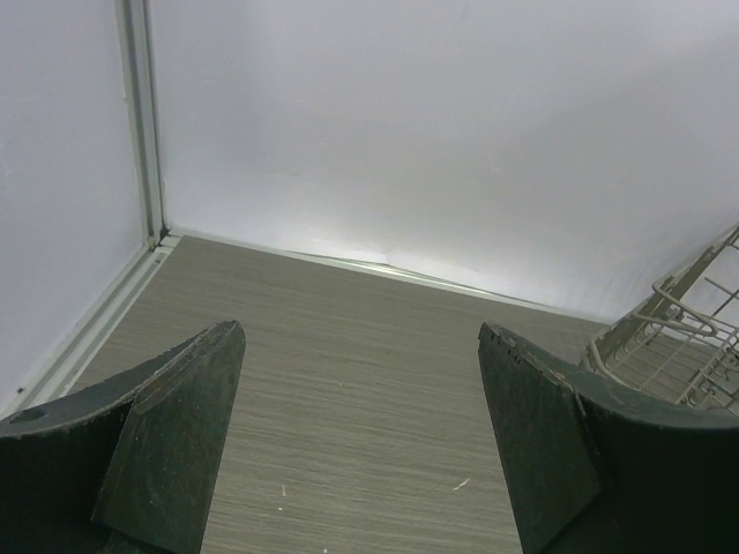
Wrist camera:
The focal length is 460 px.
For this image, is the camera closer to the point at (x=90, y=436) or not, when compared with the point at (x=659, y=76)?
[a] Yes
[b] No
a
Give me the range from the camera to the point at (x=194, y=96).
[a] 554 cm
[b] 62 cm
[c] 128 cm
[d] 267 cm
b
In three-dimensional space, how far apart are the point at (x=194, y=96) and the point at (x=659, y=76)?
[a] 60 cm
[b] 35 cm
a
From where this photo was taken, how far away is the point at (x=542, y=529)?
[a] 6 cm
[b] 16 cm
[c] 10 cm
c
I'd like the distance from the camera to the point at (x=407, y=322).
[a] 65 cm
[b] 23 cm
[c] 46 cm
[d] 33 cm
a
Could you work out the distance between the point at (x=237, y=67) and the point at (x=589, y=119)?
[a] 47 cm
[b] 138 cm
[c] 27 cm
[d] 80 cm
a
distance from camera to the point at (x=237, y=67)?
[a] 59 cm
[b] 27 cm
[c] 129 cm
a
